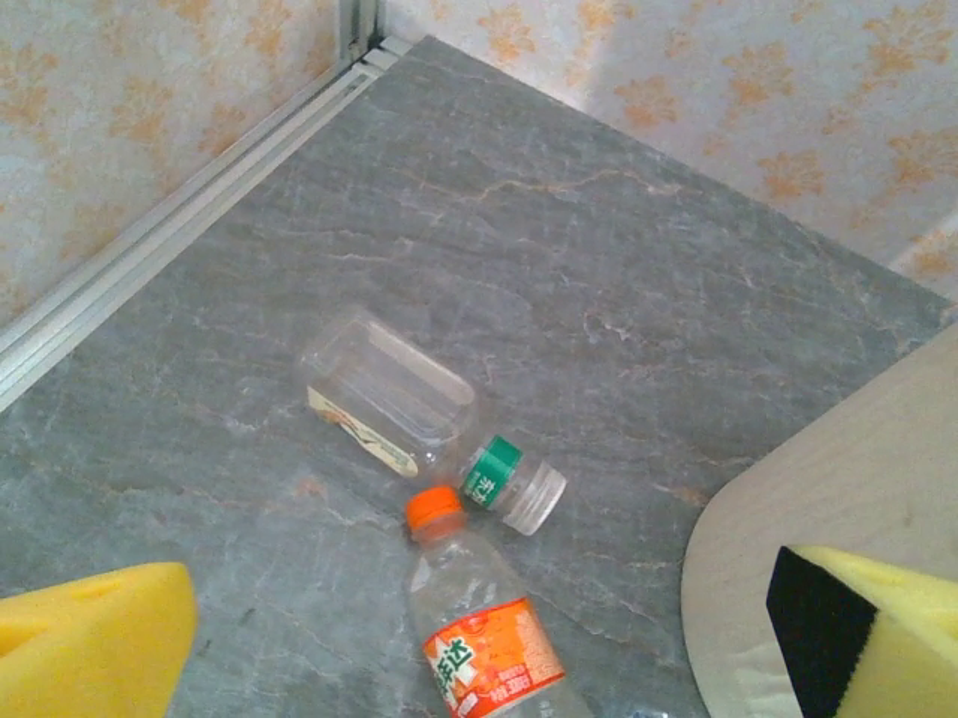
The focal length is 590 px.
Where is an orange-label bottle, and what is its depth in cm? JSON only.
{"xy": [490, 658], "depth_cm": 26.5}
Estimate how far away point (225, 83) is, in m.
0.48
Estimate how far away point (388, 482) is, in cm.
35.2
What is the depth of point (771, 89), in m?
0.47
